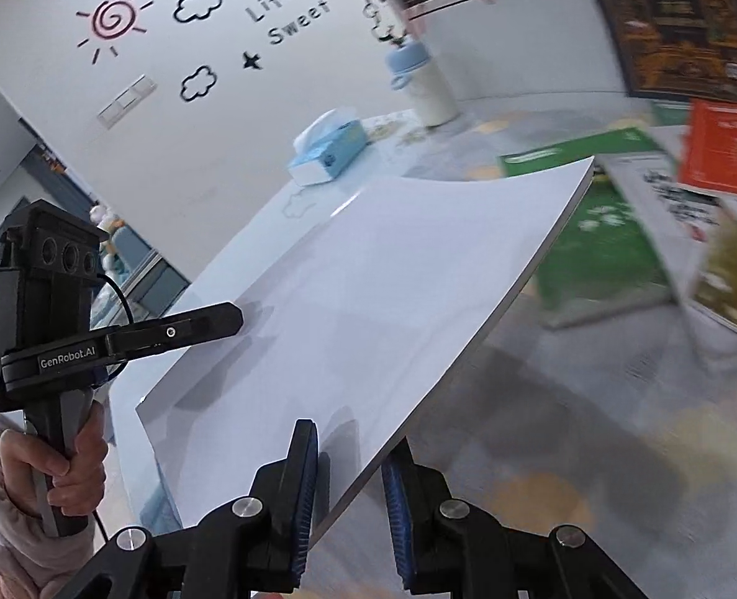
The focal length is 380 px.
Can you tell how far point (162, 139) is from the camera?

128 cm

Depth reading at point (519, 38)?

42 cm

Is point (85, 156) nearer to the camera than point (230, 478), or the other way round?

Point (230, 478)

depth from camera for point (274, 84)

149 cm

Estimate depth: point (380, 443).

11 cm

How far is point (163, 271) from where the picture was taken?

154 cm

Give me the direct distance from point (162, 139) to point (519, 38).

136 cm

